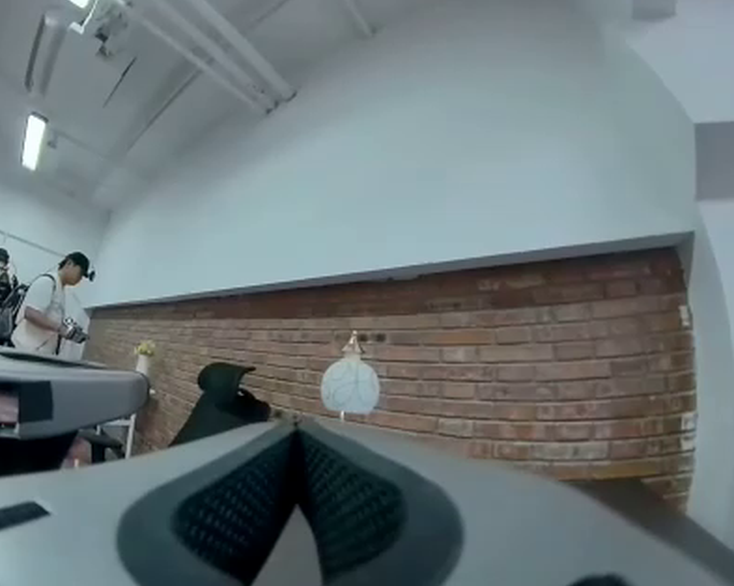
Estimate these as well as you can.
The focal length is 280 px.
how far is the spot at pixel (53, 200) from the spot at pixel (155, 213) in real life
Around 2.42 m.
how far is the spot at pixel (114, 286) from the spot at pixel (301, 407) in real life
Around 2.69 m.
how far is the spot at pixel (206, 142) from the spot at pixel (167, 243) in real life
Around 1.02 m.
Looking at this photo, what's the depth of the spot at pixel (155, 213)?
Around 2.13 m.
Estimate how far from the lens the spot at pixel (206, 142) is.
Around 2.05 m.
Camera-to-spot at pixel (167, 243) range?
Around 1.83 m.
distance from camera to the spot at pixel (114, 286)?
Around 2.22 m.
Is the spot at pixel (301, 407) in front of the spot at pixel (53, 200), as seen from the camera? Yes or no?
Yes.
